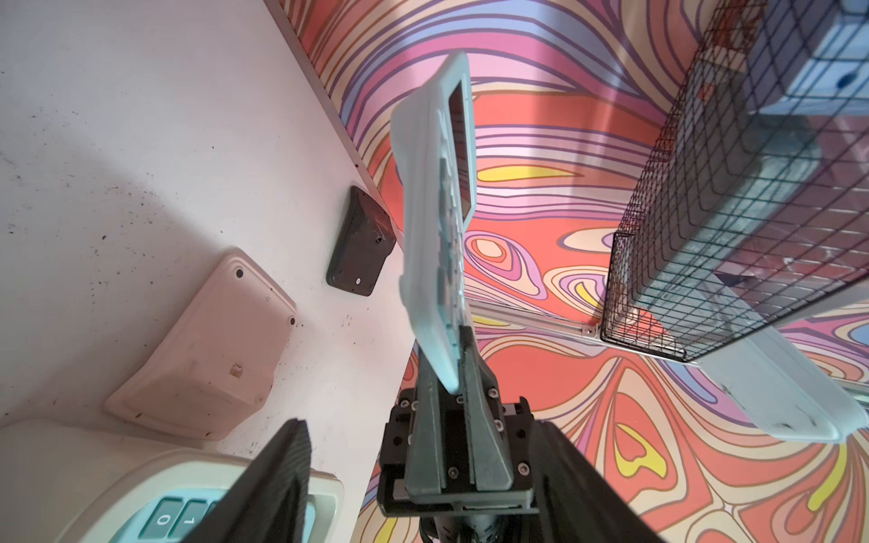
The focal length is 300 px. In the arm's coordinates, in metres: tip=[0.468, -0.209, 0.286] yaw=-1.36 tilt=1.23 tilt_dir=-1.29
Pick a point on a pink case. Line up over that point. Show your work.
Pink case: pixel (200, 385)
Where the gripper would land: (11, 296)
Offset right in the image: about 0.056 m
Offset up in the image: about -0.104 m
Image right, in the arm's axes = (cos(yaw), sin(yaw)) = (cos(-1.36), sin(-1.36)) = (0.209, -0.978)
Image up, in the arm's axes = (-sin(yaw), cos(yaw)) = (0.978, 0.209)
Move = offset right * image right + offset up * image up = 0.056 * (0.209, -0.978) + (-0.104) * (0.978, 0.209) = (-0.090, -0.077) m
Goal = tip + move = (0.468, -0.209) + (-0.090, -0.077) = (0.378, -0.286) m
Length of the move = sqrt((-0.090)^2 + (-0.077)^2) = 0.118 m
Lined up to begin with (within 0.02 m)? 0.118 >= 0.02, so no
